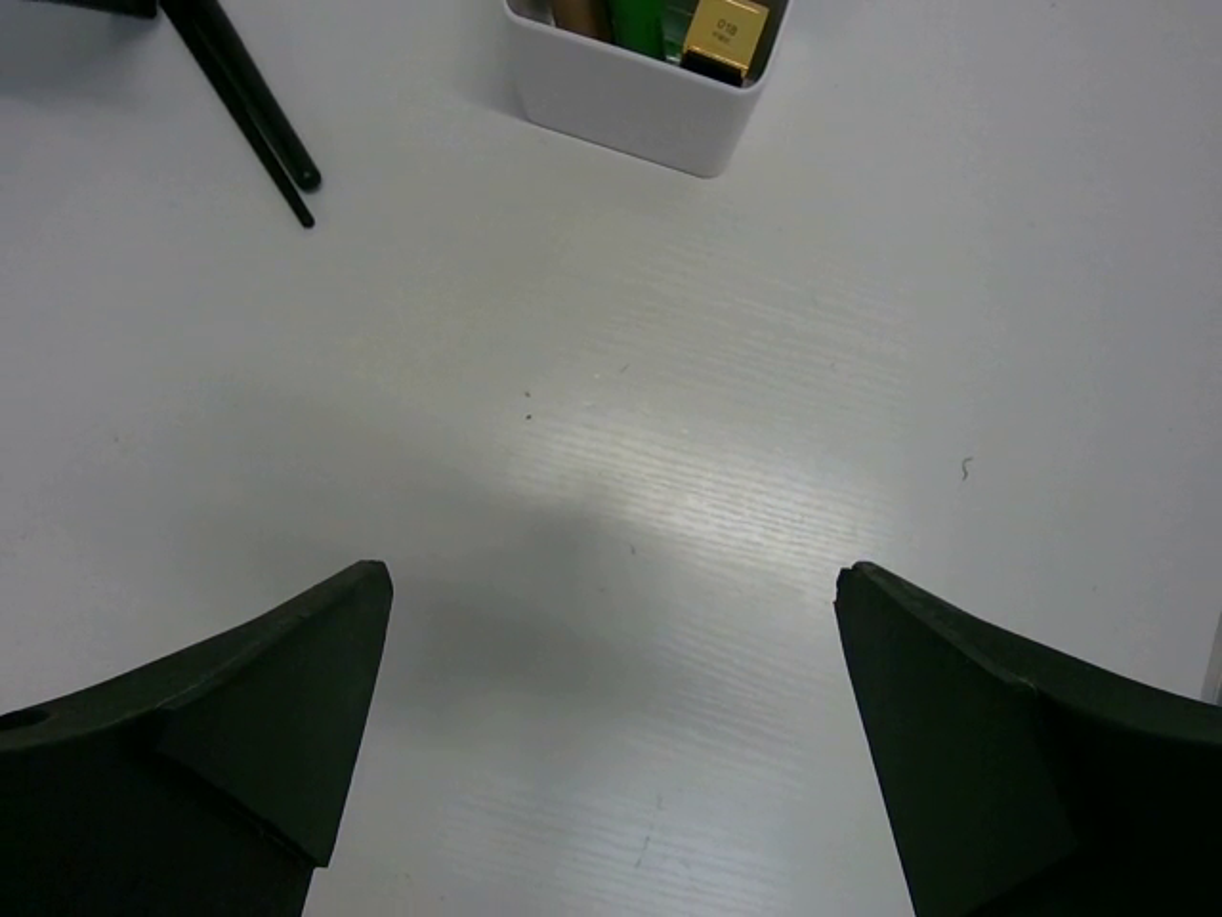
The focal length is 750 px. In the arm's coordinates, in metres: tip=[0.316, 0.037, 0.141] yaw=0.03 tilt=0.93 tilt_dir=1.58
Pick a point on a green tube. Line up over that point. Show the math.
Green tube: at (634, 33)
Going straight down, the gripper lands at: (602, 549)
Offset right in the image ≈ 0.012 m
Offset up in the image ≈ 0.189 m
Image right, in the arm's axes = (cos(yaw), sin(yaw)) = (cos(0.03), sin(0.03)) = (1.000, 0.030)
Image up, in the arm's axes = (-sin(yaw), cos(yaw)) = (-0.030, 1.000)
Move = offset right × image right + offset up × image up = 0.012 × (1.000, 0.030) + 0.189 × (-0.030, 1.000) = (0.006, 0.189) m
Target = tip + move = (0.316, 0.037) + (0.006, 0.189) = (0.322, 0.226) m
Distance to move = √(0.006² + 0.189²) = 0.189 m
Lined up before the move (within 0.02 m)? 0.189 ≥ 0.02, so no
